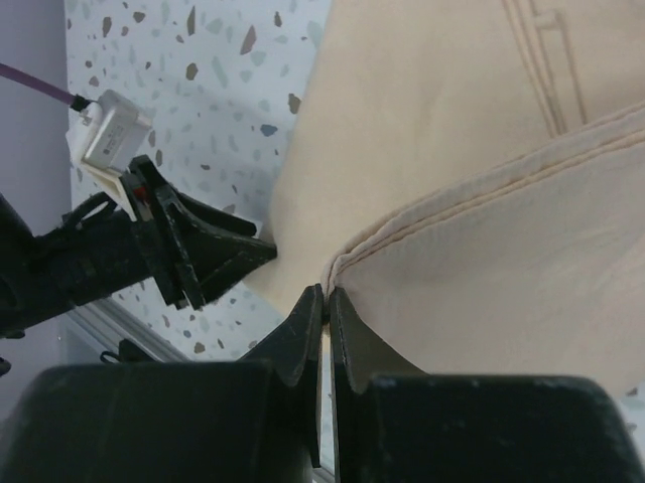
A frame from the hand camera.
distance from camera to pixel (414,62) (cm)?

The distance between the camera and pixel (414,62) comes out to 28.7 cm.

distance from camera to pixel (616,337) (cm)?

The distance between the camera and pixel (616,337) comes out to 24.5 cm.

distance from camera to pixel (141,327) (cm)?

The distance between the camera and pixel (141,327) comes out to 58.3 cm.

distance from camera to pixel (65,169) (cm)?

The distance between the camera and pixel (65,169) comes out to 58.9 cm.

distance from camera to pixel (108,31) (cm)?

The distance between the camera and pixel (108,31) comes out to 44.2 cm.

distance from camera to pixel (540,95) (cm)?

The distance between the camera and pixel (540,95) comes out to 25.3 cm.

